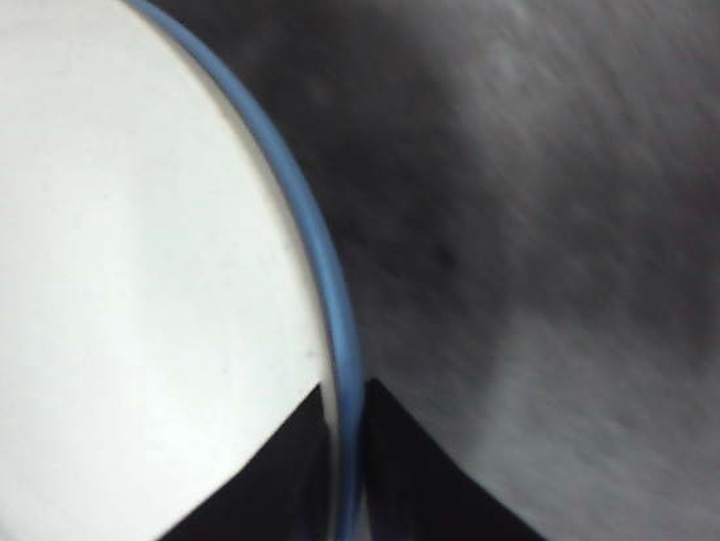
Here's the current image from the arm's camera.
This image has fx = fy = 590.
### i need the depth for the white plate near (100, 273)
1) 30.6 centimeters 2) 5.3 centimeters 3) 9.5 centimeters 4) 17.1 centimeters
4

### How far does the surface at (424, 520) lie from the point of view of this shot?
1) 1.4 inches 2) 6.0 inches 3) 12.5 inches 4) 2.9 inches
4

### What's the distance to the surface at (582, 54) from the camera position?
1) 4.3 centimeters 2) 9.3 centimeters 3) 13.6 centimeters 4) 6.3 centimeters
3

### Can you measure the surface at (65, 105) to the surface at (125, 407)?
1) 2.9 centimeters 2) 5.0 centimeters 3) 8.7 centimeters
3

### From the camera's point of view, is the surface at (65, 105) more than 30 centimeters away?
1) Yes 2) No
2

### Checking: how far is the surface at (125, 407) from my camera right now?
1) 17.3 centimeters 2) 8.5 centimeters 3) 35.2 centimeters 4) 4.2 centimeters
1

